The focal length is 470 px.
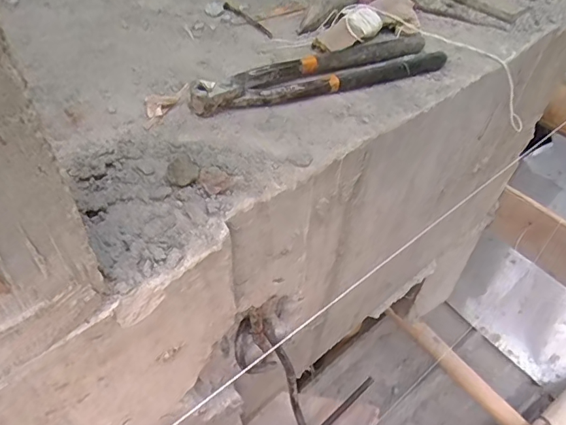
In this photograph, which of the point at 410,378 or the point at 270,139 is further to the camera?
the point at 410,378

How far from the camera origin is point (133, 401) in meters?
0.303

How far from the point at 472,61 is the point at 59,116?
0.345 m

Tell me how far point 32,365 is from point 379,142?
26.1 centimetres

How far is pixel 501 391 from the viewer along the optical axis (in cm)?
155.0

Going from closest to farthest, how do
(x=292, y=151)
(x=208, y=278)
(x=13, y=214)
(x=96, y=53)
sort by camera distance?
(x=13, y=214) → (x=208, y=278) → (x=292, y=151) → (x=96, y=53)

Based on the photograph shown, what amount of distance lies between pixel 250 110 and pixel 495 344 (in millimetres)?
1519

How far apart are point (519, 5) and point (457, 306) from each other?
53.63 inches

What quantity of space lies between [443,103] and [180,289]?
25.9 cm

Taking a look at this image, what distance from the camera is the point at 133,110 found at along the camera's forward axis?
34.7cm

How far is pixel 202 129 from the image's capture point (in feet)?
1.104

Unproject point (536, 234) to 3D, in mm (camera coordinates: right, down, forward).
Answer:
(403, 35, 752)

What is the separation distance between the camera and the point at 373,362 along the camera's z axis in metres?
1.728

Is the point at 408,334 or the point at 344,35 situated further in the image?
the point at 408,334

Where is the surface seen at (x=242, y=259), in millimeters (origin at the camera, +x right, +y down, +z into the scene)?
(-28, 32, 320)

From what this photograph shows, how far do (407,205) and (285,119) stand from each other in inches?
7.97

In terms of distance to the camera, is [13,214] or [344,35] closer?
[13,214]

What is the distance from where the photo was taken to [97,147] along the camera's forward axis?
1.032 ft

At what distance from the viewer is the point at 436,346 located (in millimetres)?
1528

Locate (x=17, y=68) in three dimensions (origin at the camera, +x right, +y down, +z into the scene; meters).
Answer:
(-0.081, -0.044, 0.144)

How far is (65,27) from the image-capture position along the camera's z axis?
427 millimetres

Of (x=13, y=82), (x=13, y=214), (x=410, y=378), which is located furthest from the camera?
(x=410, y=378)

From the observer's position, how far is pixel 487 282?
1609mm
